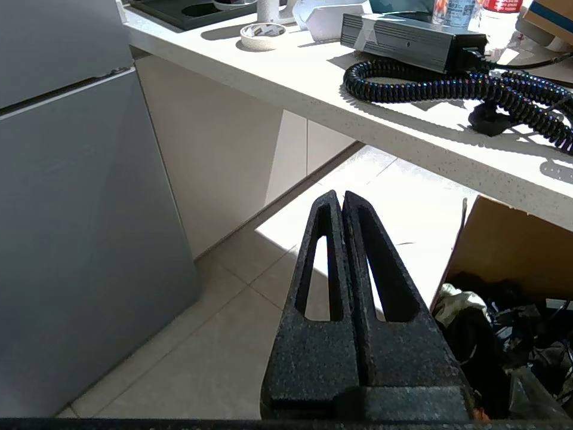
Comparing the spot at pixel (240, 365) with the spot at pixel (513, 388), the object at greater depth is the spot at pixel (240, 365).
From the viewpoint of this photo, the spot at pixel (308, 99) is 52.6 cm away.
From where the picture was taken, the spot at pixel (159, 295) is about 106.9 cm away.
